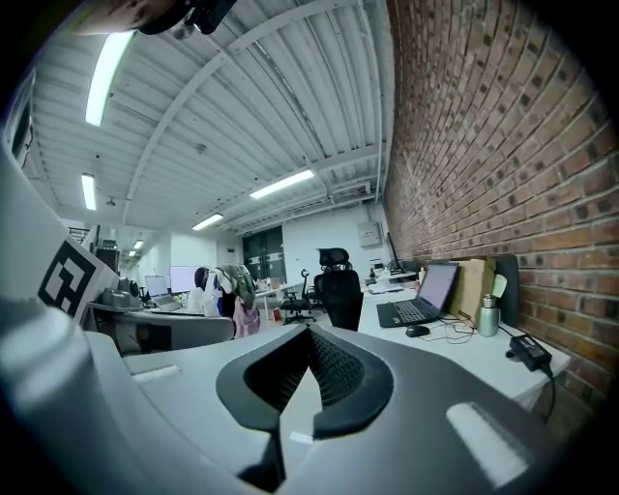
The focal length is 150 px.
Please report how much more distance separates the camera from the spot at pixel x=175, y=202 than from the spot at pixel x=200, y=164.
62 centimeters.
Determine whether the spot at pixel x=436, y=331 is positioned farther from the camera than the spot at pixel x=319, y=318.
No.
Which is nearer to the camera, would you say: the spot at pixel x=405, y=301 or the spot at pixel x=193, y=187?
The spot at pixel x=405, y=301.
distance from camera to the spot at pixel x=215, y=248?
358 centimeters.
Work out how far the spot at pixel x=319, y=318 is from the spot at pixel x=405, y=301.
225 centimeters.
